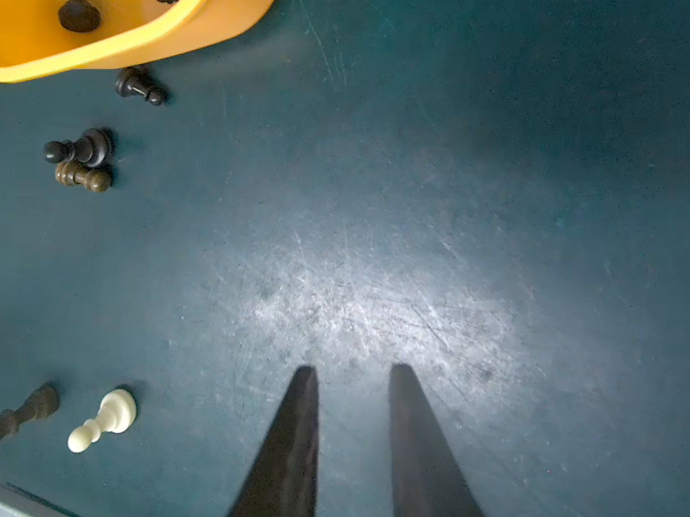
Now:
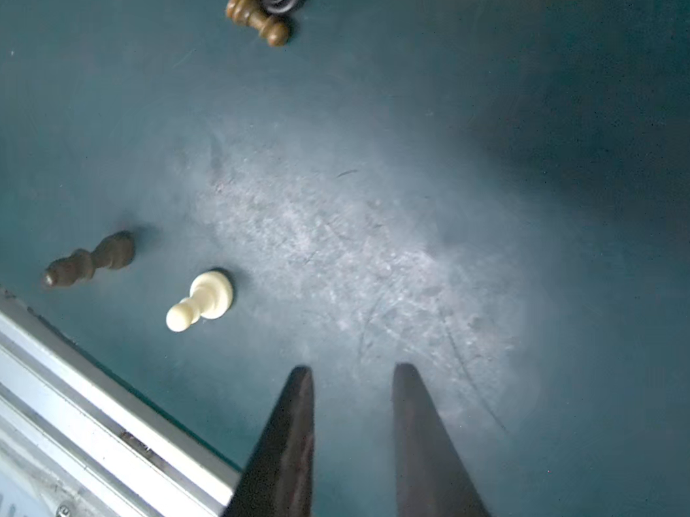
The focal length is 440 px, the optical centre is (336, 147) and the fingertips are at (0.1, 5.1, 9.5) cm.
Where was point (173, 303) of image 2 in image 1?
[76, 429]
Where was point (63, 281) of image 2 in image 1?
out of view
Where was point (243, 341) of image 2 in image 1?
[154, 442]
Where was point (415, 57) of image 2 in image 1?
[197, 160]
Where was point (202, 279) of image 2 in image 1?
[106, 399]
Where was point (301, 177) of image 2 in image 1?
[151, 285]
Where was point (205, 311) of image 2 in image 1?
[108, 426]
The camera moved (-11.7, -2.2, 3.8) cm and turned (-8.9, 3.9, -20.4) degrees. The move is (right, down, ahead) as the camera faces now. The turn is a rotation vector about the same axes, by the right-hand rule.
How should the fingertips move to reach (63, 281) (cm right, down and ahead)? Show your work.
In image 1: out of view, so can't triangulate
Depth by eye: about 20.5 cm
Right of the camera: about -12.8 cm
Down from the camera: about 5.9 cm
Offset = (right, down, depth) - fingertips = (-12.8, 5.9, 20.5) - (0.1, 5.1, 9.5) = (-12.9, 0.8, 11.0) cm
If I closed now, would that point be between the fingertips? no
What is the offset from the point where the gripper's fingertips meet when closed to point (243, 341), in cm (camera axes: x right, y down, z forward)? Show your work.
In image 1: (154, 442)
Lens distortion: small
Without the rotation = (154, 442) rotated by (8.9, -3.9, 20.4) degrees = (56, 281)
Disparity in x = 56 - 243 = -187 px
Pixels from centre = 56 - 336 = -280 px
Depth = (focal length * move right - pixels from centre * move ahead) / disparity = (440 * (-11.7) - (-280) * 3.8) / (-187) = (-5148 - (-1064)) / (-187) = -4084 / (-187) = 21.8 cm
Right of the camera: about -4.7 cm
Down from the camera: about 9.1 cm
Offset = (right, down, depth) - fingertips = (-4.7, 9.1, 21.8) - (0.1, 5.1, 9.5) = (-4.8, 4.0, 12.3) cm
If I closed now, would that point be between the fingertips? no
